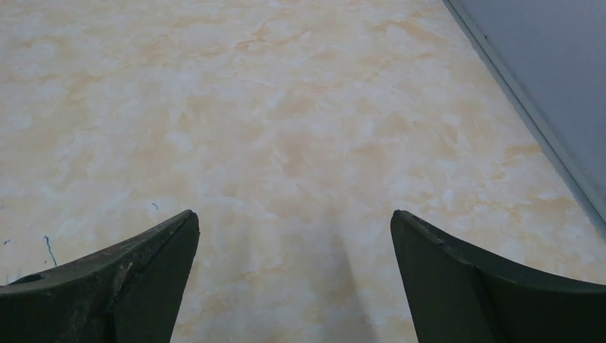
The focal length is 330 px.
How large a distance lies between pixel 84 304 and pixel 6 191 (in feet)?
0.730

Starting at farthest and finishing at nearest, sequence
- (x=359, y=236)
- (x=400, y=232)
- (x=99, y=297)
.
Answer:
(x=359, y=236), (x=400, y=232), (x=99, y=297)

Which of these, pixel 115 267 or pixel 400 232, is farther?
pixel 400 232

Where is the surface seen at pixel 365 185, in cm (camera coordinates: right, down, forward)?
(4.6, 1.1, 24.3)

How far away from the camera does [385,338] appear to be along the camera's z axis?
18.8 centimetres

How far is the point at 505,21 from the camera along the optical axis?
1.215 ft

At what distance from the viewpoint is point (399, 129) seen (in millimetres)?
276

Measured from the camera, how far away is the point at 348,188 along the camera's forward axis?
24.1cm

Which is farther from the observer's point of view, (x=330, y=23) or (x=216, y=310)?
(x=330, y=23)

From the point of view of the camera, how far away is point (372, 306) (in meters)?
0.197

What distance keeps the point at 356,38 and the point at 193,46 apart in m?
0.166

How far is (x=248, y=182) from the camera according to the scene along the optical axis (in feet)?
0.788

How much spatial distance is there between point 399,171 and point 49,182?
0.257 meters

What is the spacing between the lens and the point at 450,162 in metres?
0.260

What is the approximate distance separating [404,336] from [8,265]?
0.243 m

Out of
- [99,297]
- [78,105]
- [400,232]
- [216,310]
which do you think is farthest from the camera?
[78,105]

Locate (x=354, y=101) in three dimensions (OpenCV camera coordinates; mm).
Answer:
(46, -62, 291)

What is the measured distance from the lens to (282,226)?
222 millimetres

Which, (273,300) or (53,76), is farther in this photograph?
(53,76)

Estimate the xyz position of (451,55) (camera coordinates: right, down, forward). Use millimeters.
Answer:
(155, -121, 336)

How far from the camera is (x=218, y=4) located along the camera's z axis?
0.364 meters

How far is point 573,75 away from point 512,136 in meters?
0.097

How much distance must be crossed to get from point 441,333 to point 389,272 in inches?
4.39
